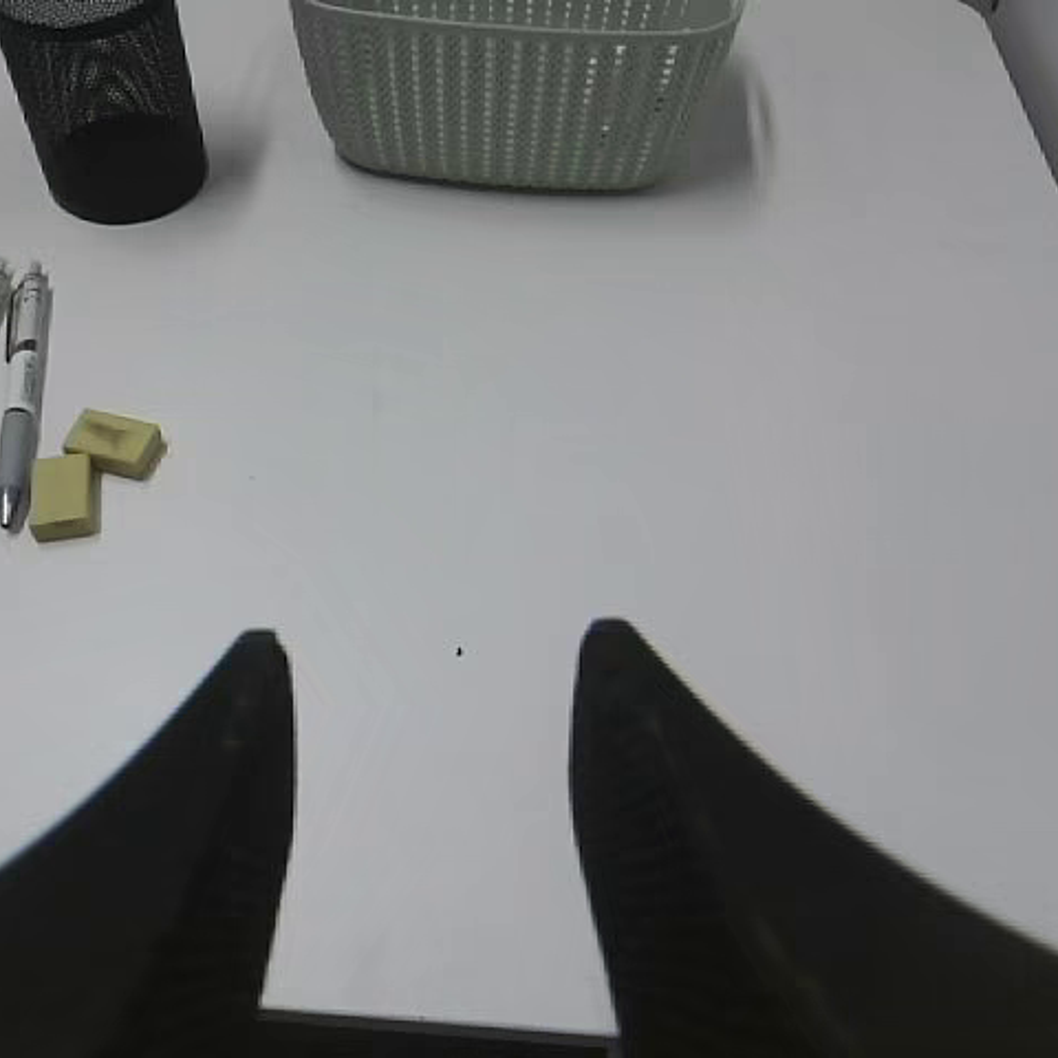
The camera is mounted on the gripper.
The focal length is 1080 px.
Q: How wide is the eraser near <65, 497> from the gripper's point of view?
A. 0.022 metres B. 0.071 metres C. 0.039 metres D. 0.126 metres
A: A
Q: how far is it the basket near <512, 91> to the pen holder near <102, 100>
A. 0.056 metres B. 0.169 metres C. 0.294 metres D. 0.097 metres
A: B
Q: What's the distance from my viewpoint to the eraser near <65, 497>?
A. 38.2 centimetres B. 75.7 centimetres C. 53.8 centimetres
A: A
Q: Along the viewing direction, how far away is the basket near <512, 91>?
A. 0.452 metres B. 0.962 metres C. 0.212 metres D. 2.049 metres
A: A
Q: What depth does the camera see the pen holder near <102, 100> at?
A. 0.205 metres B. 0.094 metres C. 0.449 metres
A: C
